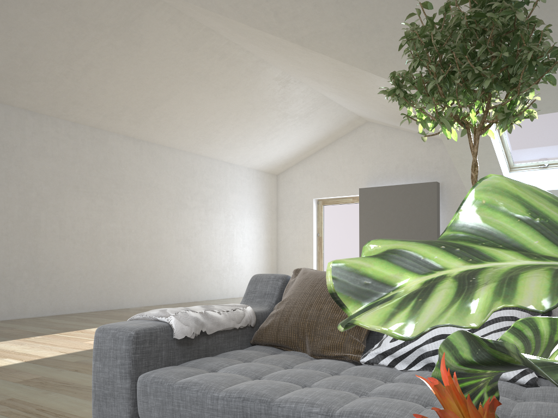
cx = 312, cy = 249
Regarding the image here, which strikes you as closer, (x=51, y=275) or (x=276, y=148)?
(x=51, y=275)

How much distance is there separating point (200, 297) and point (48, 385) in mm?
6250

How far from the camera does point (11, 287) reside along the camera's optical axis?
6.25 m

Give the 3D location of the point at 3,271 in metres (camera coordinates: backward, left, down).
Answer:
(-6.16, 3.94, 0.29)

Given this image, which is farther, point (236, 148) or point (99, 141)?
point (236, 148)

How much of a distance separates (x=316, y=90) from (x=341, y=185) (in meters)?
2.63

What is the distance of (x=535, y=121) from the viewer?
6425mm

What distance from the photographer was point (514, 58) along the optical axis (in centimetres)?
187

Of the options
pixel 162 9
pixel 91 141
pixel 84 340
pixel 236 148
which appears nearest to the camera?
pixel 84 340

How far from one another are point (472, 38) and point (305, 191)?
29.3 feet

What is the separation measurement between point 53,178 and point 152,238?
1.90 m

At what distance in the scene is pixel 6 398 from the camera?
264 centimetres

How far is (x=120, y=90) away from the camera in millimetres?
6676

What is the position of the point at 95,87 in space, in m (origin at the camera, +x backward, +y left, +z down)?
(-6.45, 2.89, -2.16)

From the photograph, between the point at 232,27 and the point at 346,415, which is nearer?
the point at 346,415

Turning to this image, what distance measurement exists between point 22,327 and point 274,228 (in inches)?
250

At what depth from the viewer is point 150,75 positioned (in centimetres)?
658

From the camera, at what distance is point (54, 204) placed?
22.1ft

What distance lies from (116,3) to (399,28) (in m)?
3.07

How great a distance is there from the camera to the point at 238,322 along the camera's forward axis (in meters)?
1.89

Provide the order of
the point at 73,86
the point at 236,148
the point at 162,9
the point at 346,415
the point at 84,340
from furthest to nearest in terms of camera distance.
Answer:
the point at 236,148
the point at 73,86
the point at 162,9
the point at 84,340
the point at 346,415

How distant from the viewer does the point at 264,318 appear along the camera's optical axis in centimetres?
206

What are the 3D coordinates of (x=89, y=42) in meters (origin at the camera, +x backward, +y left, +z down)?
(-5.68, 2.62, -2.43)
